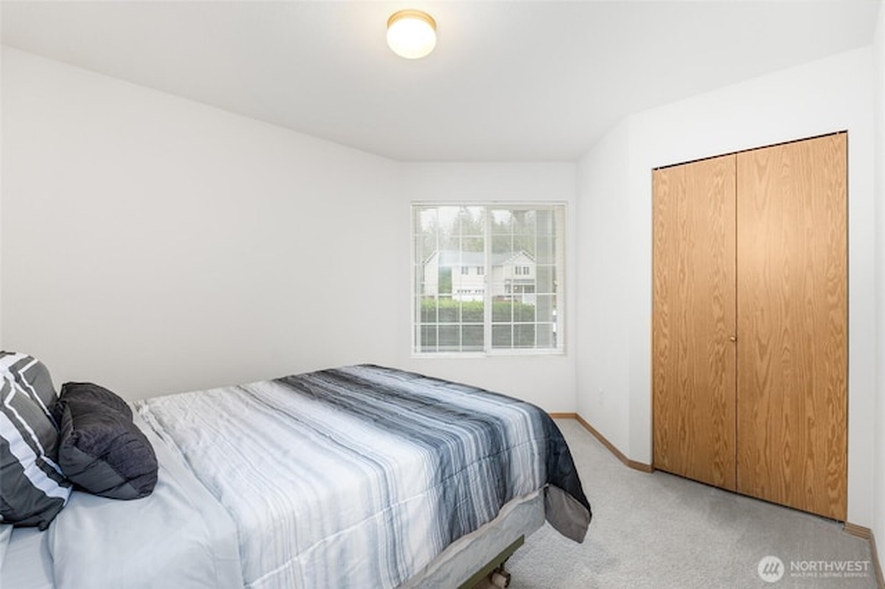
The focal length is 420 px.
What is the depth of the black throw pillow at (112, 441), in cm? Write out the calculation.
Edges: (104, 387), (105, 498)
Real size ≈ 31.1 cm
Size in the image = √((105 − 104)² + (498 − 387)²) = 111 px
Distance from the camera = focal length × real size ÷ size in the image = 420 × 31.1 ÷ 111 = 117.7 cm
